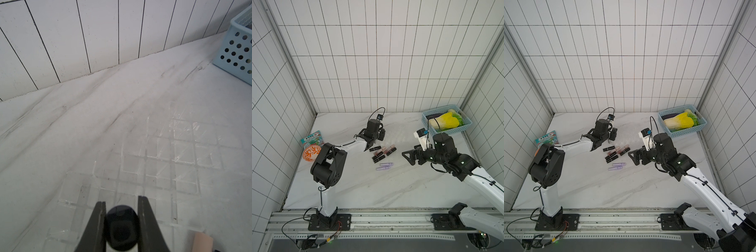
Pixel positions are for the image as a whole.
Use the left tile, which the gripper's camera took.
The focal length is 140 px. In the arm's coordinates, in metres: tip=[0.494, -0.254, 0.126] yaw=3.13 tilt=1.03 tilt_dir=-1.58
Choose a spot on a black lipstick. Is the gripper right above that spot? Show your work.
Black lipstick: at (121, 229)
Spot straight below the gripper: (113, 206)
Offset right in the image: about 0.004 m
Offset up in the image: about -0.011 m
Image right, in the arm's axes = (cos(yaw), sin(yaw)) = (cos(3.13), sin(3.13)) = (-1.000, 0.012)
Image up, in the arm's axes = (-sin(yaw), cos(yaw)) = (-0.012, -1.000)
Move = offset right * image right + offset up * image up = 0.004 * (-1.000, 0.012) + (-0.011) * (-0.012, -1.000) = (-0.004, 0.011) m
Target = tip + move = (0.494, -0.254) + (-0.004, 0.011) = (0.490, -0.243) m
Length of the move = sqrt((-0.004)^2 + 0.011^2) = 0.012 m
Lined up (within 0.02 m)? 0.012 < 0.02, so yes
